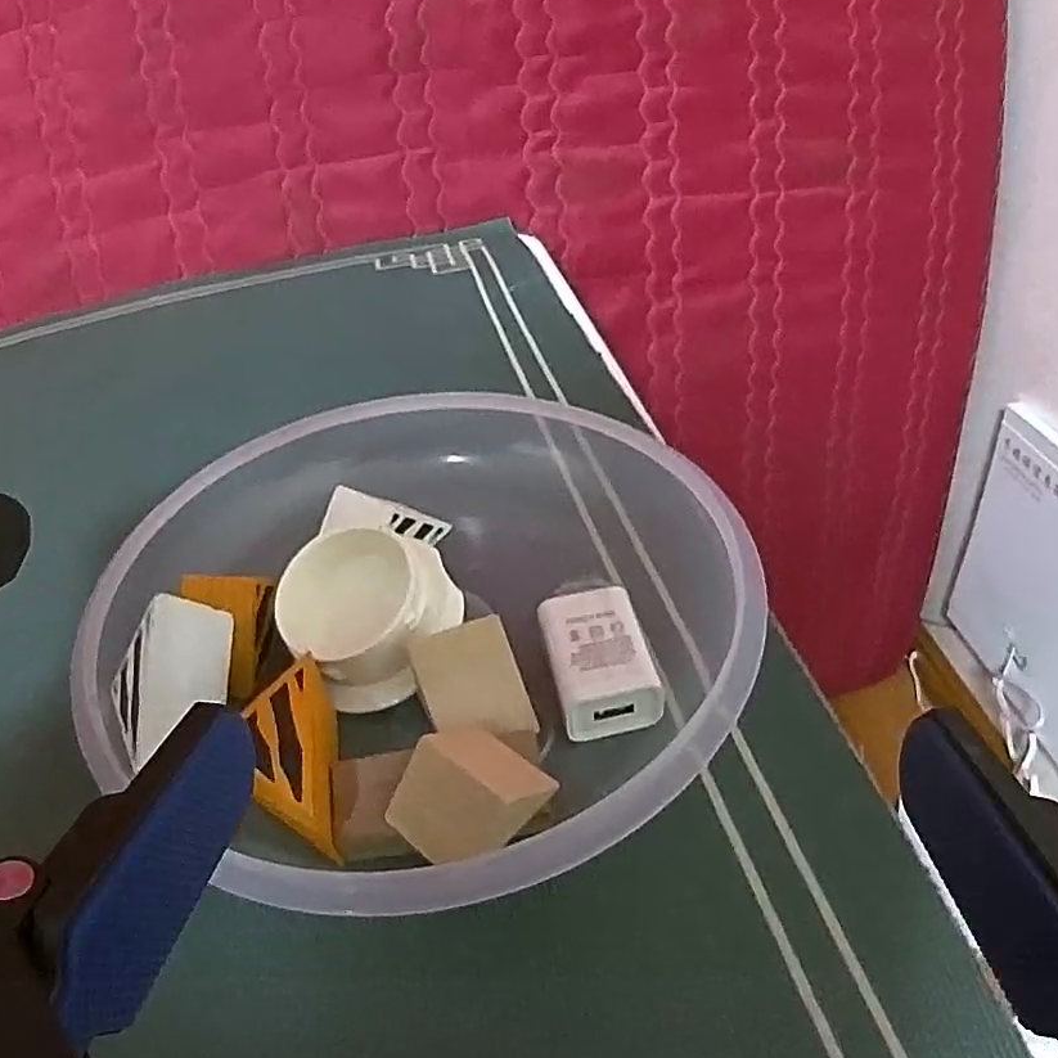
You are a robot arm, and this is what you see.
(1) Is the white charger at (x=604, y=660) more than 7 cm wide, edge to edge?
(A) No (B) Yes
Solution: (A) No
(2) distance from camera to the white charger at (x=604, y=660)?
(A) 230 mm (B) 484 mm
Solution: (A) 230 mm
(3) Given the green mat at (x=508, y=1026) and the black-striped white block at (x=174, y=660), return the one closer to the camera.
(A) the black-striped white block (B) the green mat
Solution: (B) the green mat
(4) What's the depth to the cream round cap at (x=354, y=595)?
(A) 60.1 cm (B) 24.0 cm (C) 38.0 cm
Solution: (B) 24.0 cm
